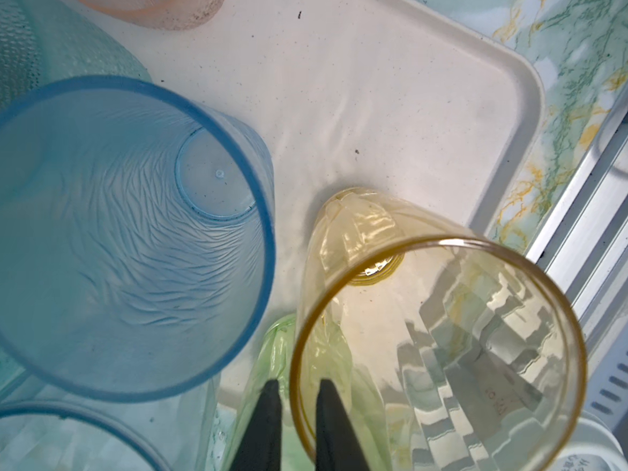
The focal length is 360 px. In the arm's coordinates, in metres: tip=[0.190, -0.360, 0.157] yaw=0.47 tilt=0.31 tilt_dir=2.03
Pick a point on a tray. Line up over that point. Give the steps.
Tray: pixel (401, 77)
Where the gripper would land: (291, 239)
Error right in the image ≈ 0.066 m
Error up in the image ≈ 0.095 m
Image right, in the arm's axes = (cos(yaw), sin(yaw)) = (cos(0.47), sin(0.47)) = (0.892, 0.453)
Image up, in the arm's axes = (-sin(yaw), cos(yaw)) = (-0.453, 0.892)
Move = error right · image right + error up · image up = 0.066 · (0.892, 0.453) + 0.095 · (-0.453, 0.892) = (0.016, 0.115) m
Goal = tip + move = (0.190, -0.360) + (0.016, 0.115) = (0.206, -0.245) m
Length of the move = √(0.016² + 0.115²) = 0.116 m
Lined up already (within 0.02 m)? 0.116 ≥ 0.02, so no
